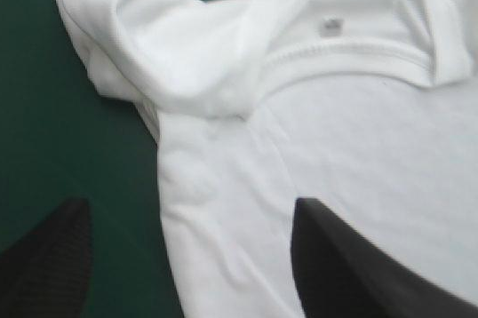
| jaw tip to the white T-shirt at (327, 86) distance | 216 millimetres |
